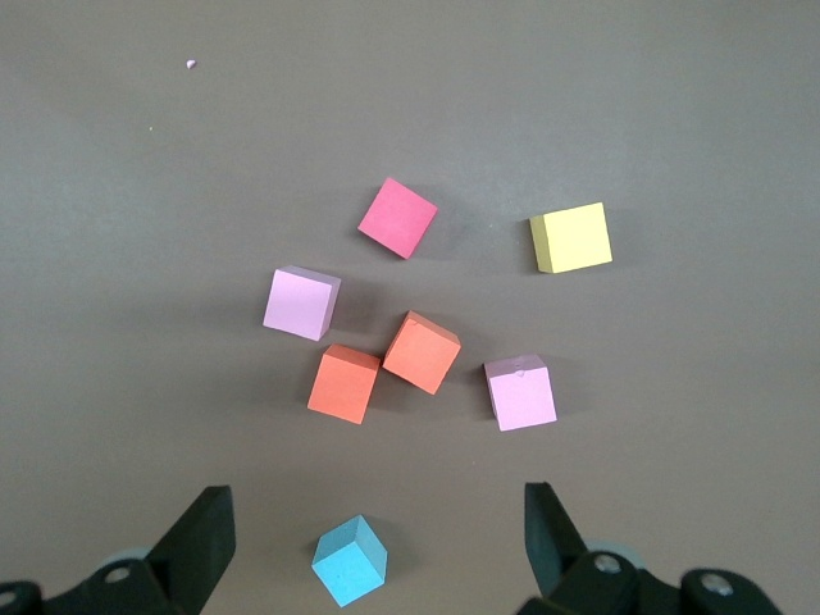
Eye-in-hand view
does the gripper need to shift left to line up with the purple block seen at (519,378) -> No
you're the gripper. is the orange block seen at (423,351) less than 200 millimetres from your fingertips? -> No
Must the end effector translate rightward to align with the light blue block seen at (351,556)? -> No
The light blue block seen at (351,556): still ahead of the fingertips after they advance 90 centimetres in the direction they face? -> No
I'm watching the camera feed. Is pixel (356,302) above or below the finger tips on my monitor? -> Above
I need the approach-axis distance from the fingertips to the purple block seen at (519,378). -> Around 34.1 centimetres
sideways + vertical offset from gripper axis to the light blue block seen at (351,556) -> Left: 5.3 centimetres, down: 25.5 centimetres
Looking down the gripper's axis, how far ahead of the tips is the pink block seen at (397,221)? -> Around 34.3 centimetres
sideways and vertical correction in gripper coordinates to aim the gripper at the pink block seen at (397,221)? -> Left: 0.1 centimetres, up: 10.8 centimetres
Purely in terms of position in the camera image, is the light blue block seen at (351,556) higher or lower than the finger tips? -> Lower
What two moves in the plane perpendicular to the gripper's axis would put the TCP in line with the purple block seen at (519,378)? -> Right: 12.3 centimetres, down: 5.1 centimetres
